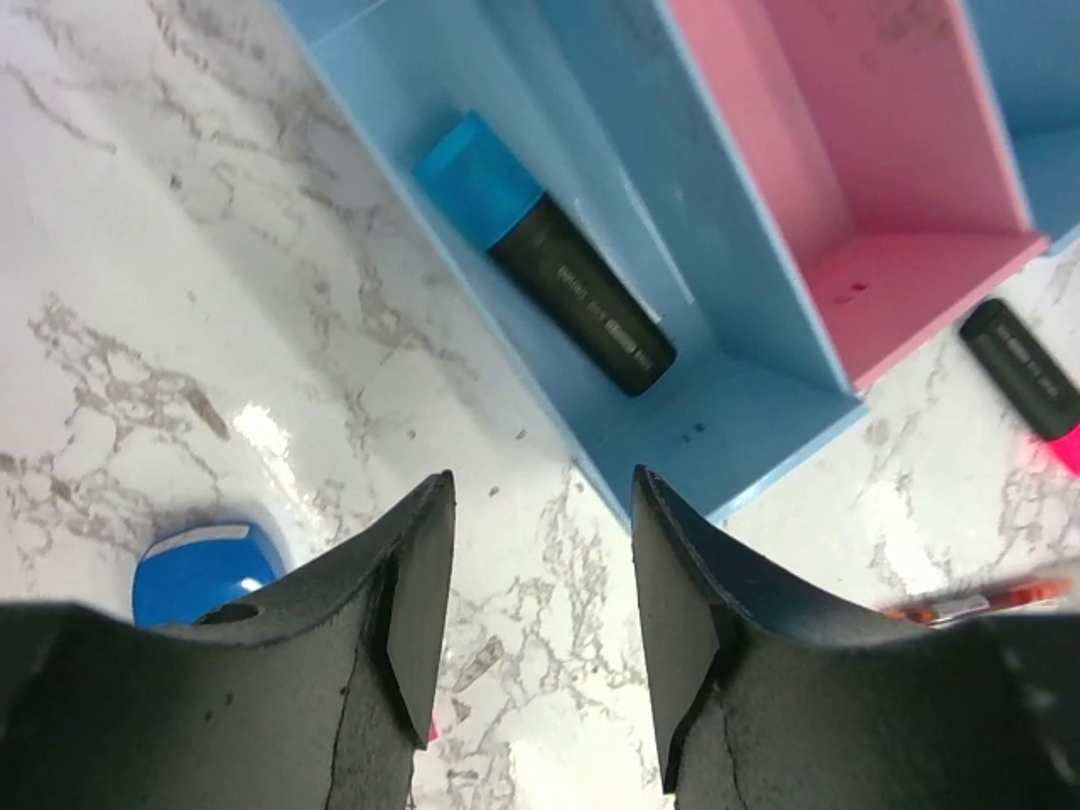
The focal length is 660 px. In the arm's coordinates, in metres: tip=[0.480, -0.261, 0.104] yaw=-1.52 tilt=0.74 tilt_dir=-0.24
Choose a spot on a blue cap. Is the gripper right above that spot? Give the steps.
Blue cap: at (475, 178)
Spot straight below the gripper: (479, 417)
Offset right in the picture ~ -0.004 m
Offset up in the picture ~ 0.076 m
Picture right, in the arm's axes = (cos(yaw), sin(yaw)) = (cos(-1.52), sin(-1.52)) = (0.051, -0.999)
Picture up, in the arm's axes = (-sin(yaw), cos(yaw)) = (0.999, 0.051)
Move = offset right * picture right + offset up * picture up = -0.004 * (0.051, -0.999) + 0.076 * (0.999, 0.051) = (0.076, 0.008) m
New position = tip + move = (0.480, -0.261) + (0.076, 0.008) = (0.556, -0.253) m
Distance to move = sqrt(0.076**2 + 0.008**2) = 0.076 m
Lined up (within 0.02 m)? 0.076 >= 0.02, so no
